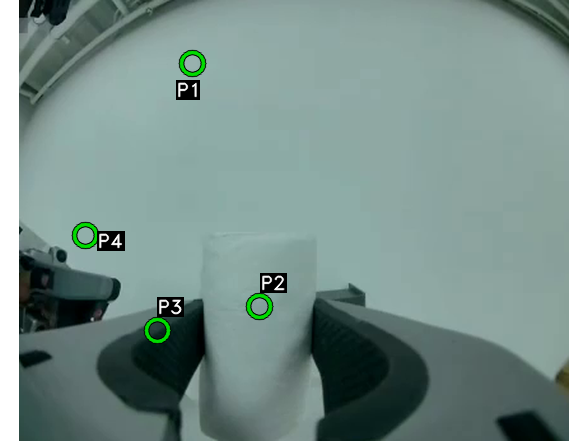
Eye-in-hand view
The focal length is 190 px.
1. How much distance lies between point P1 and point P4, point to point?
Close to 642 millimeters.
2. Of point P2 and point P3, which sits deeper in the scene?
Point P2 is the more distant one.
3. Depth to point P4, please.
The camera is 364 millimeters from point P4.
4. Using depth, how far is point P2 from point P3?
Around 40 millimeters.
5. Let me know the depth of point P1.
Roughly 454 millimeters.
